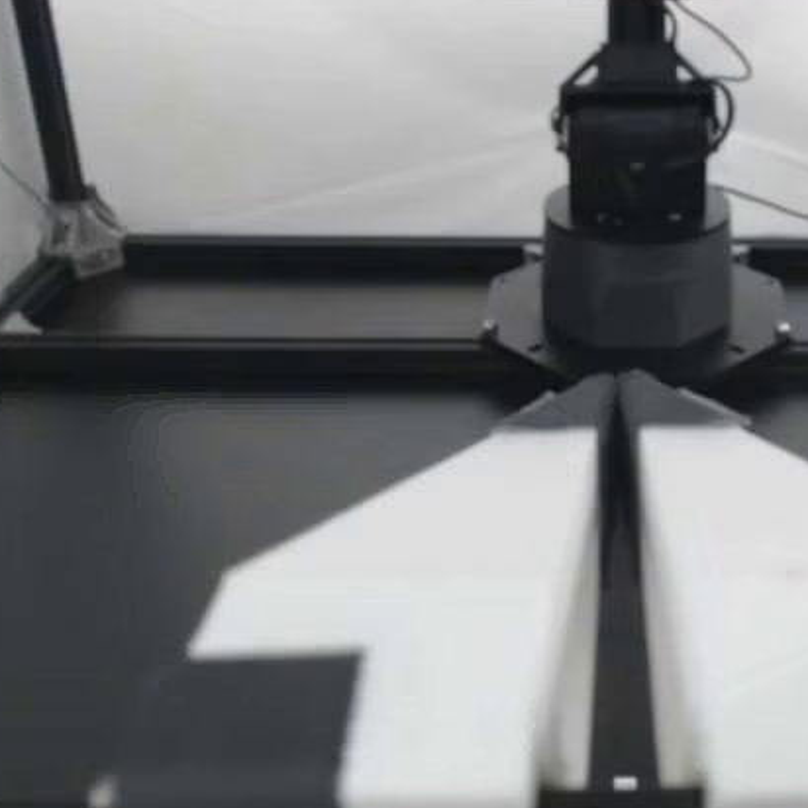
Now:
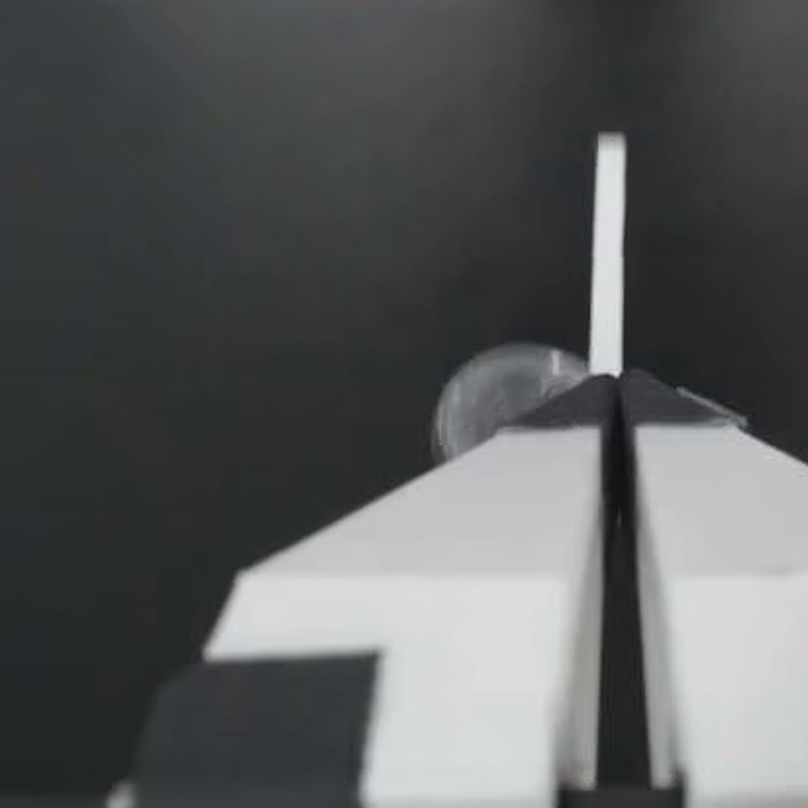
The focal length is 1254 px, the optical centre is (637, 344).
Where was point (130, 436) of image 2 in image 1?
out of view
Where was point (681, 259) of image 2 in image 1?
out of view
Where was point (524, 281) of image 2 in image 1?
out of view
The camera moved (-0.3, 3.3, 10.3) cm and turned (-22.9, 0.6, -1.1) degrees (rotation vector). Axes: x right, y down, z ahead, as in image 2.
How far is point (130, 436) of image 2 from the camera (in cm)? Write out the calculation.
Match in image 1: out of view, so can't triangulate
Depth ≈ 35.2 cm
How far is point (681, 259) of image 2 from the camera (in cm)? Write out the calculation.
Match in image 1: out of view, so can't triangulate
Depth ≈ 39.9 cm
